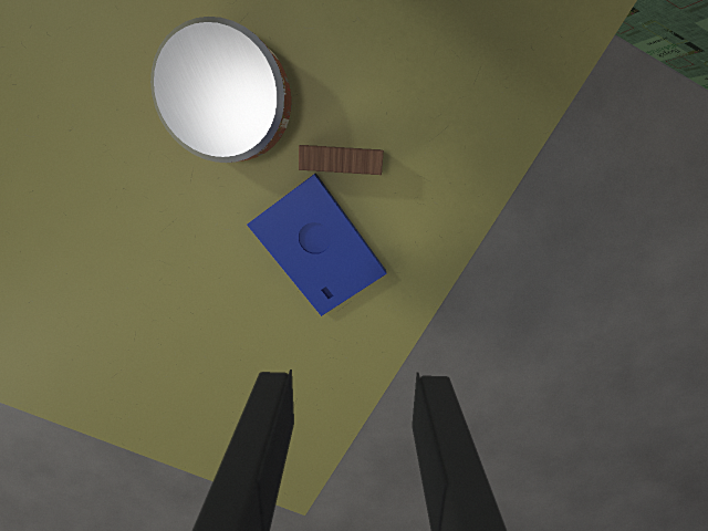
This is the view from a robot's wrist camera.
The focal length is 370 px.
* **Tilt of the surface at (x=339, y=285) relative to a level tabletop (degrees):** 0
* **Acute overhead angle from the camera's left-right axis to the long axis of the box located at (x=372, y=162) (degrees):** 3
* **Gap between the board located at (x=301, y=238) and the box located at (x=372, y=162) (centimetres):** 0.3
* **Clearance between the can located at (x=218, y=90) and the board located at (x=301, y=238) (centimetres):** 3.3
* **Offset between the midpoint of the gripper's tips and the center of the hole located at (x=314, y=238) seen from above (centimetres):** 3.4
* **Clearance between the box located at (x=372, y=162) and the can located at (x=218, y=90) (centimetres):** 1.6
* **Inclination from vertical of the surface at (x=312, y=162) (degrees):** 90
